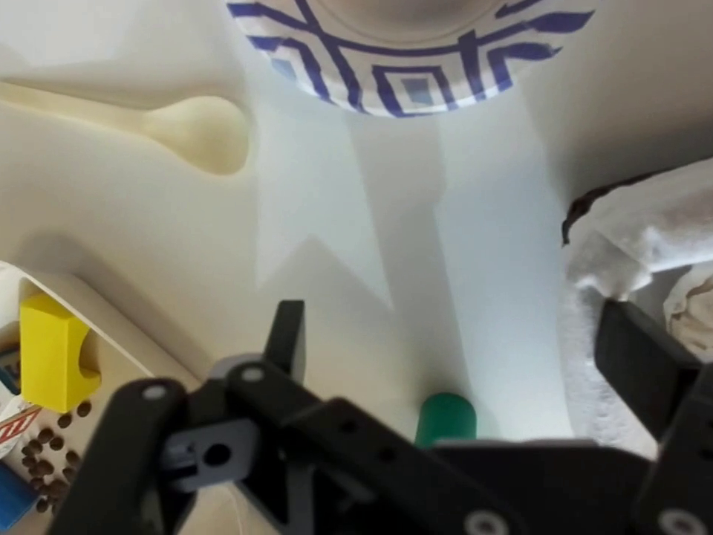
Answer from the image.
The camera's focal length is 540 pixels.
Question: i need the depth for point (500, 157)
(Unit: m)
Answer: around 0.234m

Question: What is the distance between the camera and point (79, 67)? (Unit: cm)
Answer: around 26.5cm

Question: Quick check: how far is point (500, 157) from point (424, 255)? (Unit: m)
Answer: around 0.057m

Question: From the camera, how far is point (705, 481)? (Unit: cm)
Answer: around 8.0cm

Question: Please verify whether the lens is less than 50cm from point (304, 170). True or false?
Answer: true

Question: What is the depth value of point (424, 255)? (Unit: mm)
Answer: around 258mm

